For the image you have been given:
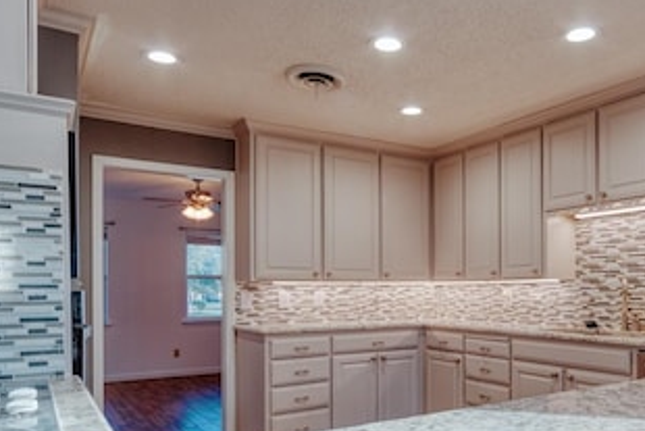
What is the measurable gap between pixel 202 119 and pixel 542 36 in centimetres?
238

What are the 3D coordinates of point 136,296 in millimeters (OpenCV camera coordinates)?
(-2451, 1159, 8334)

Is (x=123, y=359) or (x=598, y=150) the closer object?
(x=598, y=150)

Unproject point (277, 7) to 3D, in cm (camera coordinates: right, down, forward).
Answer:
(-15, -82, 257)

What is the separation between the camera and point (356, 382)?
13.1 ft

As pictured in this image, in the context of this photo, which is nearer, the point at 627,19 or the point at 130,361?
the point at 627,19

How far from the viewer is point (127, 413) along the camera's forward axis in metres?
5.85

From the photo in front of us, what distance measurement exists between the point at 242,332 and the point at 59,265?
246 cm

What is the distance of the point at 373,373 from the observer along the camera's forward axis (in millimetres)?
4074

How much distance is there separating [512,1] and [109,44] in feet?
6.12

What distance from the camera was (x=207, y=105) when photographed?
154 inches

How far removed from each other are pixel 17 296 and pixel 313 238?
265 cm

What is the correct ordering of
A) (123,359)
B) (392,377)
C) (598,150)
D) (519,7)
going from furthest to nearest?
(123,359)
(392,377)
(598,150)
(519,7)

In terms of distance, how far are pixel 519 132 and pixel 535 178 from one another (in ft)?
1.25

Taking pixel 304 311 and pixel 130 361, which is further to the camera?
pixel 130 361

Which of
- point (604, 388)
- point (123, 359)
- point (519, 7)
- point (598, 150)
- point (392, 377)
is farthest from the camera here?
point (123, 359)

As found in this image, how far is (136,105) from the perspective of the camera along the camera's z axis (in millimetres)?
4008

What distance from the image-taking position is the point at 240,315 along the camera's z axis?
4.31m

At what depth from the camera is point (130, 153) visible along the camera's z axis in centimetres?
419

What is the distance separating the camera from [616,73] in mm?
3008

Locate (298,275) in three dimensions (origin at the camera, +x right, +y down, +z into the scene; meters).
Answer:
(-0.15, 0.45, 4.20)

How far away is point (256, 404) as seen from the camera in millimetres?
3880

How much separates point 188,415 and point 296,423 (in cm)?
220
